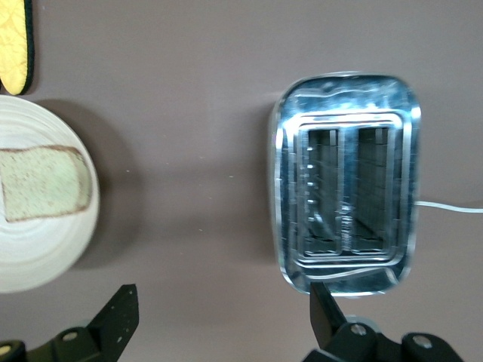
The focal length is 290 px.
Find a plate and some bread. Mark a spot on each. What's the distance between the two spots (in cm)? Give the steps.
Plate: pixel (39, 248), depth ≈ 52.1 cm
Bread: pixel (46, 179), depth ≈ 49.0 cm
Offset in the image plane ≈ 12.9 cm
Depth offset = 52.1 - 49.0 = 3.1 cm
Total distance = √(offset in the image plane² + depth offset²) = √(12.9² + 3.1²) = 13.3 cm
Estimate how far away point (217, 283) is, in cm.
52.7
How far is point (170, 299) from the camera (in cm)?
53.6
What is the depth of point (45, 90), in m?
0.49
